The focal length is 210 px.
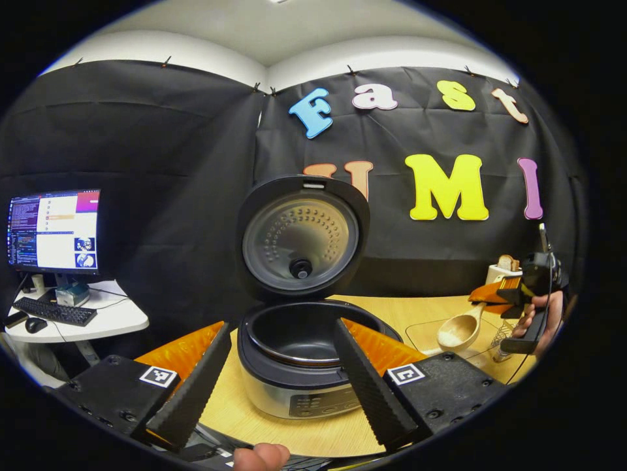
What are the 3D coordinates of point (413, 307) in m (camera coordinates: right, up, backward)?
(0.353, -0.275, -0.618)

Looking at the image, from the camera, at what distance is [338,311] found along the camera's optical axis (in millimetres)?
337

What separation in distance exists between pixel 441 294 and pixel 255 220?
0.78m

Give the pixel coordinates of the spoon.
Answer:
(460, 330)

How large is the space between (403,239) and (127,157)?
111.1 cm

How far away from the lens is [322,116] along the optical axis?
0.84 metres

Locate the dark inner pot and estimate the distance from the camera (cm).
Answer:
(293,340), 33.7 cm

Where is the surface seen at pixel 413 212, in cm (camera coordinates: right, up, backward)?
(37.0, 9.5, -69.5)

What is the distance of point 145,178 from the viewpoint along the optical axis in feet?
1.94

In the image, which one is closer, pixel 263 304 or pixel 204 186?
pixel 263 304

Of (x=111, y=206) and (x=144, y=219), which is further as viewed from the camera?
(x=144, y=219)

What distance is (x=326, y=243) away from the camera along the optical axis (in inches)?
13.08

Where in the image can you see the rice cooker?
(296, 383)

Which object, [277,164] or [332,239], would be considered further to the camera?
[277,164]

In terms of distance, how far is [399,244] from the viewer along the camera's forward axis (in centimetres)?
71.7

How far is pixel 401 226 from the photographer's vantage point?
71.6 cm

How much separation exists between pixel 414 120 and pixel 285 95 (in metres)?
0.74

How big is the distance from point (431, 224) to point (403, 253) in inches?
6.26

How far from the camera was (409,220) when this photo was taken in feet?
2.30

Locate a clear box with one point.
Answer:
(423, 330)

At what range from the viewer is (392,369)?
0.07 metres
